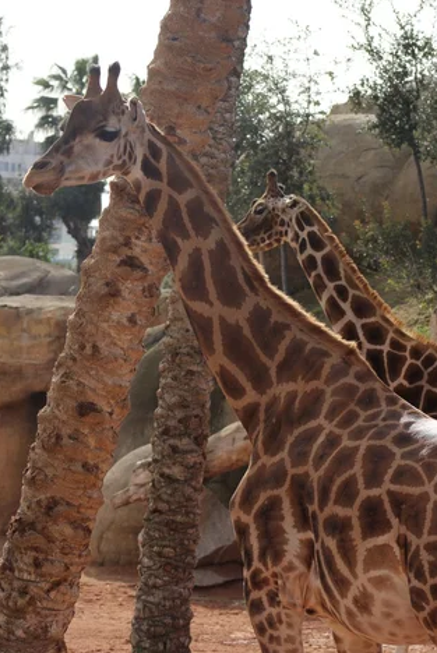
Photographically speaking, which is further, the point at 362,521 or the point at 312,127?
the point at 312,127

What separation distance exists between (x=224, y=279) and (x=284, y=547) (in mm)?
1471

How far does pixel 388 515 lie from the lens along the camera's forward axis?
5217mm

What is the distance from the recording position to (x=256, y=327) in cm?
625

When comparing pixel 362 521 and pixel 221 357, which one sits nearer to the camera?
pixel 362 521

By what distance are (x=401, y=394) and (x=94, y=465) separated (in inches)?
111

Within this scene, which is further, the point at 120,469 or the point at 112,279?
the point at 120,469

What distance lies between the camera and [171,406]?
957 centimetres

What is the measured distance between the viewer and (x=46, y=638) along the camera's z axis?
6.40 metres

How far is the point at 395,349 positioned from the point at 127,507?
426 inches

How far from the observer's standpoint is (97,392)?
21.3ft

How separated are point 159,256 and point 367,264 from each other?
71.6 feet

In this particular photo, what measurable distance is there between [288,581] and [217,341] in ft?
4.43

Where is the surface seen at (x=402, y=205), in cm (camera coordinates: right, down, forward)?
(448, -294, 3009)

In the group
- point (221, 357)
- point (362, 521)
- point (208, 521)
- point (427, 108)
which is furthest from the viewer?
point (427, 108)

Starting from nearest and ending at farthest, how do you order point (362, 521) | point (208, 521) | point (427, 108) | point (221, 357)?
1. point (362, 521)
2. point (221, 357)
3. point (208, 521)
4. point (427, 108)

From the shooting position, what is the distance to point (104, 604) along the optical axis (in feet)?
54.1

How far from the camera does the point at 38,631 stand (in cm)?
636

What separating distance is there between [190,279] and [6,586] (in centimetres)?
188

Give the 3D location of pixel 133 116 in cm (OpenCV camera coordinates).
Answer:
(-44, -108, 635)

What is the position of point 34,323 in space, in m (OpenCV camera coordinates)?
(-3.43, -0.07, 22.89)

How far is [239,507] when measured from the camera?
579 cm

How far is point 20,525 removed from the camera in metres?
6.43
